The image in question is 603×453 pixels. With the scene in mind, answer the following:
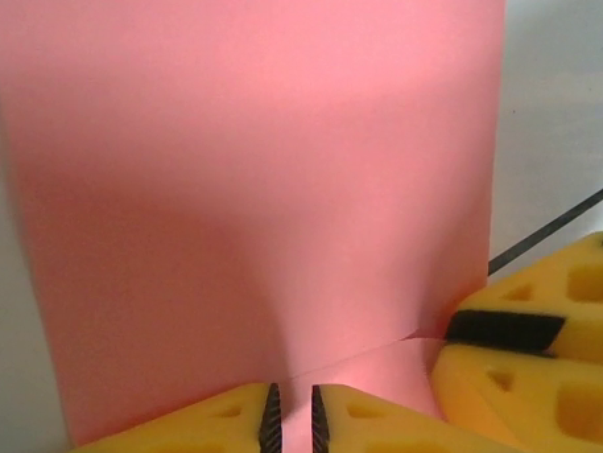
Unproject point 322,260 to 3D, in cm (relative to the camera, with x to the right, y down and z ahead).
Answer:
(0.4, 0.6, 9.9)

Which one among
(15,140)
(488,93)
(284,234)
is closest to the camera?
(15,140)

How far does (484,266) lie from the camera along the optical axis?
0.134 metres

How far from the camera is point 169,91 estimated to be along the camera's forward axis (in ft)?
0.247

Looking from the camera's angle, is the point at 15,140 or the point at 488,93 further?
the point at 488,93

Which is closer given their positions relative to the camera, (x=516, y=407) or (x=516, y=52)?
(x=516, y=407)

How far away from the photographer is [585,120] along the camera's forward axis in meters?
0.165

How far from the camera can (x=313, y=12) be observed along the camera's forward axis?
9.0 centimetres

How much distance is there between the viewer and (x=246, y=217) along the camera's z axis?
0.087 m

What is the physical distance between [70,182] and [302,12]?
48mm

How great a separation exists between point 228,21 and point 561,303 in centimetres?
8.5

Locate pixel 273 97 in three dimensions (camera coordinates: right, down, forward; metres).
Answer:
(-0.005, -0.022, 0.087)

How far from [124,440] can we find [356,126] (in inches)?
2.61

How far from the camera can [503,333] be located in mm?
112

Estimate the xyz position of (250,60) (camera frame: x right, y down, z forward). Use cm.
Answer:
(-0.8, -2.7, 8.3)

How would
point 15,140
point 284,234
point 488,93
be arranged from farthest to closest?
point 488,93 → point 284,234 → point 15,140

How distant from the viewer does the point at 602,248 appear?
116 mm

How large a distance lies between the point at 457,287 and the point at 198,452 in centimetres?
7.8

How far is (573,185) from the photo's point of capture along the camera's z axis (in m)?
0.165

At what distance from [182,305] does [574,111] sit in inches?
5.37

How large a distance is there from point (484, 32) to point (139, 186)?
0.092m

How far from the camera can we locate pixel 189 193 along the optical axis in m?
0.080
